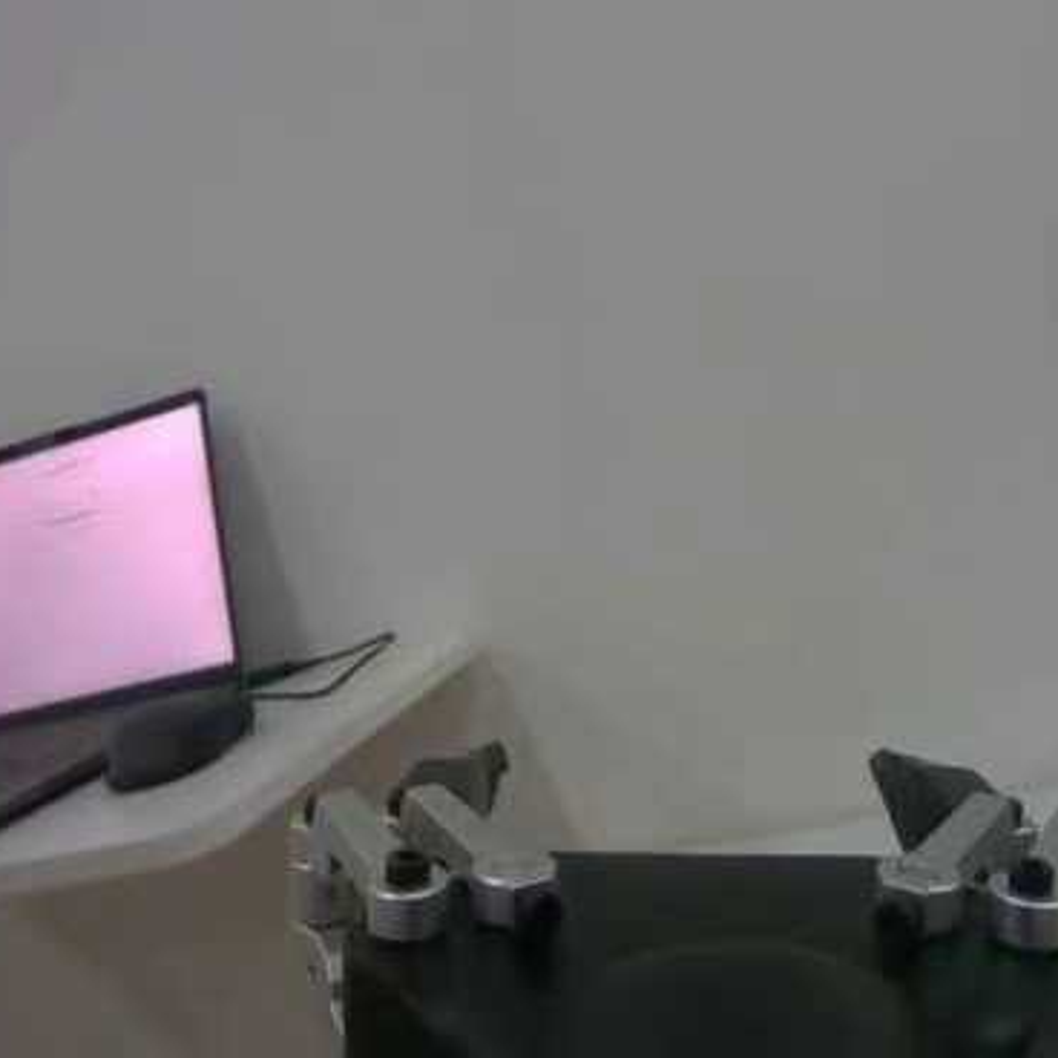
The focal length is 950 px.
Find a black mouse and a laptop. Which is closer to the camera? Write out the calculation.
Black mouse: pixel (176, 737), depth ≈ 55.9 cm
Laptop: pixel (56, 541), depth ≈ 79.9 cm
Compare the depths: 55.9 < 79.9
Closer: black mouse
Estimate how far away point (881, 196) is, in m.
0.655
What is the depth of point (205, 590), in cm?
76.0
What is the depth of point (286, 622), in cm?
80.7
